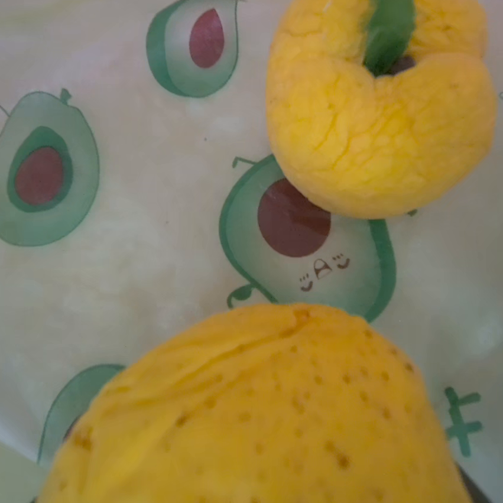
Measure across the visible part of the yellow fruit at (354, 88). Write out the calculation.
Actual span ≈ 5.9 cm
Edges: (267, 88), (493, 88)
Span in the image = 493 − 267 = 226 px
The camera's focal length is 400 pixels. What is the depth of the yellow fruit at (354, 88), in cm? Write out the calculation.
Distance = focal length × actual span / span in the image = 400 × 5.9 / 226 = 10.4 cm
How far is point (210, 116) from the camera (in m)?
0.152
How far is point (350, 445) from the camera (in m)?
0.060
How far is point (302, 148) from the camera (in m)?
0.109
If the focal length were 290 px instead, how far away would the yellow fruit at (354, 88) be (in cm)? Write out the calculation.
Distance = focal length × actual span / span in the image = 290 × 5.9 / 226 = 7.6 cm
